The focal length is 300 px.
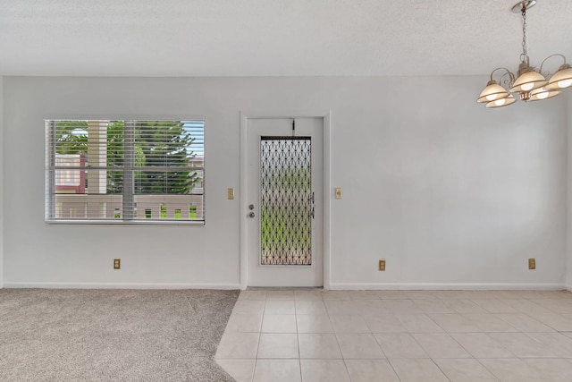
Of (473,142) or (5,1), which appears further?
(473,142)

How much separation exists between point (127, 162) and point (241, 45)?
190 centimetres

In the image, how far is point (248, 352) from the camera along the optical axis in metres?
2.12

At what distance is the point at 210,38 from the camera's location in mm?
2549

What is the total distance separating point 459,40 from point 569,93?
1.83 meters

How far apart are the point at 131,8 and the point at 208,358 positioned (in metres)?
2.51

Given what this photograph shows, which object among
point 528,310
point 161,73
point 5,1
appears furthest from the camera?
point 161,73

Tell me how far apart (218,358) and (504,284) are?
3215 mm

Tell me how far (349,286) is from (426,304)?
0.79 meters

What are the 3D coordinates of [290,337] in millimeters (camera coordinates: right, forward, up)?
(31, 2332, -1145)

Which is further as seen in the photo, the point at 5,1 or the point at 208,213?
the point at 208,213

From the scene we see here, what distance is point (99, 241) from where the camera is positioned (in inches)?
135

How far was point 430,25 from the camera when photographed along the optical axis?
2.33 metres

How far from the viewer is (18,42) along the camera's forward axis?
8.61ft

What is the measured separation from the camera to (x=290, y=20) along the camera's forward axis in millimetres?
2260

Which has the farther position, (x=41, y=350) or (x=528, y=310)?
(x=528, y=310)

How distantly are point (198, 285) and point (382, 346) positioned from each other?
6.90 feet

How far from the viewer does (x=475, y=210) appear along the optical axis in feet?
11.1

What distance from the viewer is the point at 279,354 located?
2.10 metres

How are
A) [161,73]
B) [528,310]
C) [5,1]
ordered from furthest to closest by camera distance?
[161,73] > [528,310] > [5,1]

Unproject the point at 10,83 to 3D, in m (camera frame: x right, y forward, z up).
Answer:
(-3.15, 3.41, 1.23)

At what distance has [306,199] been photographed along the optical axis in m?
3.47

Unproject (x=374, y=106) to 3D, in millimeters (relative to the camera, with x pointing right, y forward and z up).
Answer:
(1009, 3385, 963)
